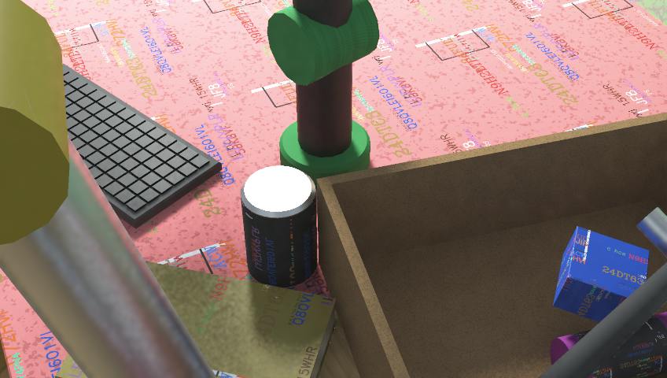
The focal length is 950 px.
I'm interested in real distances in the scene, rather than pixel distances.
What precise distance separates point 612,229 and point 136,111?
1.909ft

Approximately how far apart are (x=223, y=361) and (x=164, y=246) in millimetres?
202

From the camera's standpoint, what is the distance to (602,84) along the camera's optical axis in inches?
48.57

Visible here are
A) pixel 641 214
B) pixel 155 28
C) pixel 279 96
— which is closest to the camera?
pixel 641 214

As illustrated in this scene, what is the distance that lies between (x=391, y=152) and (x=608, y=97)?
30.1 cm

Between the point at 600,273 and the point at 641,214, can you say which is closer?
the point at 600,273

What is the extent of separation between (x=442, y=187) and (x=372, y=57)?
36.5 cm

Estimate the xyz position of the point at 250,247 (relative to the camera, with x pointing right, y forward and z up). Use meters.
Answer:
(-0.083, 0.955, -0.059)

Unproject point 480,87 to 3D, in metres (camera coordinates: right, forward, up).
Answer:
(0.191, 1.231, 0.132)

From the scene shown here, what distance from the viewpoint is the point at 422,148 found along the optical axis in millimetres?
1143

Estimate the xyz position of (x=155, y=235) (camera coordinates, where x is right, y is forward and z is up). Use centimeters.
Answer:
(-19.4, 103.8, -5.1)

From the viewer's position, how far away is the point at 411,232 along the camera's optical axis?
998mm

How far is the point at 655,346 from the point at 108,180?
0.607 meters

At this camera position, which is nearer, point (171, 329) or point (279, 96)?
point (171, 329)

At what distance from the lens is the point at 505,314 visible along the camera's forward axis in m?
0.950

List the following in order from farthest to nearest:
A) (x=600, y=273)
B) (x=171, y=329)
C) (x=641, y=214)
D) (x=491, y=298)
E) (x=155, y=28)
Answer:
(x=155, y=28) → (x=641, y=214) → (x=491, y=298) → (x=600, y=273) → (x=171, y=329)

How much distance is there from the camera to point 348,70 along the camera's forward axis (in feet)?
3.328

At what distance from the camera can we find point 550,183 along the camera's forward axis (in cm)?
100.6

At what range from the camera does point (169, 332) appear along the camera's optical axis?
0.380 metres

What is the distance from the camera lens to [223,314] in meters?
0.909

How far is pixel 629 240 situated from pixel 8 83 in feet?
2.819

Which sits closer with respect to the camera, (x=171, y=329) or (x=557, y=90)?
(x=171, y=329)

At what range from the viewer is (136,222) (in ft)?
3.406
